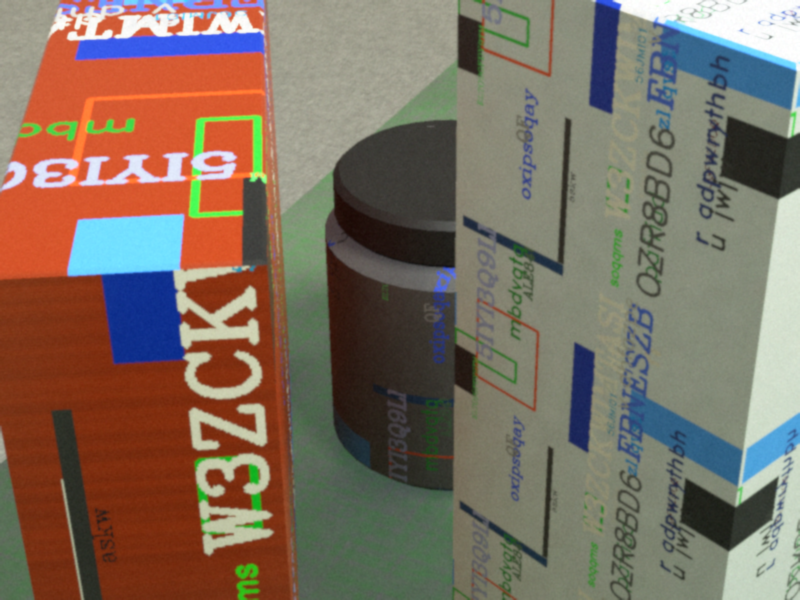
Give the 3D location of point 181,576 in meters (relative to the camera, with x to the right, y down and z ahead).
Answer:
(-0.045, 0.057, 0.304)

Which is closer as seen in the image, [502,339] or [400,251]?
[502,339]

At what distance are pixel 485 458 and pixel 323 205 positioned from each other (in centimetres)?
33.0

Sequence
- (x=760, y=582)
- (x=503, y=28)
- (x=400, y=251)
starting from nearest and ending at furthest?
(x=503, y=28)
(x=760, y=582)
(x=400, y=251)

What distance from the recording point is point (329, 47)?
2397mm

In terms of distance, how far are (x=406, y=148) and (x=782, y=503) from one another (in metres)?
0.211

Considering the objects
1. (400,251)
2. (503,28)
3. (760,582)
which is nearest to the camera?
(503,28)

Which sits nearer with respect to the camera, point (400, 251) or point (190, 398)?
point (190, 398)

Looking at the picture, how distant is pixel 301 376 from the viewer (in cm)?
51.3

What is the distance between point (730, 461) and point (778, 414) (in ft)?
0.038

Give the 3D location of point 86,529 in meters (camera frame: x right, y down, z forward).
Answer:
(-0.063, 0.046, 0.295)

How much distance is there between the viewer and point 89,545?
29.8 cm

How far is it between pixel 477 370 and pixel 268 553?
5.8 centimetres

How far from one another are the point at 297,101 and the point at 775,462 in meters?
2.002

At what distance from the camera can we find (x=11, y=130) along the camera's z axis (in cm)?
214.4

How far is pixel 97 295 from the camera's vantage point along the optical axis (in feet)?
0.875

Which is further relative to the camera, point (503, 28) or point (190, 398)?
point (190, 398)

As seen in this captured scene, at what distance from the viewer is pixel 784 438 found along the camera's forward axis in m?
0.254

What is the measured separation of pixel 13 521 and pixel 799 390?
0.278 metres

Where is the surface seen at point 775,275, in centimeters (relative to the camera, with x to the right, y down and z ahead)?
(5.8, -0.4, 22.8)

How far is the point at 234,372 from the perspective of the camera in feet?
0.913

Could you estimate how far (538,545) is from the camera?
0.299 meters

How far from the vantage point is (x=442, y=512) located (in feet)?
1.477
